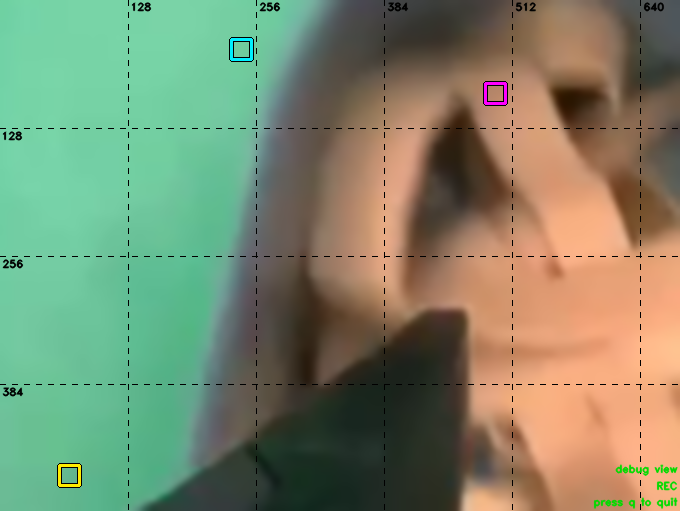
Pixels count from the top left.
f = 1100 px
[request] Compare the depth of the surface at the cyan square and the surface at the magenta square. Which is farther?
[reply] The surface at the cyan square.
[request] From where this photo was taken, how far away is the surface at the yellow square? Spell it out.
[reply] Twenty-five centimetres.
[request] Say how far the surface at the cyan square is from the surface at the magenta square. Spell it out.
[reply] Eight centimetres.
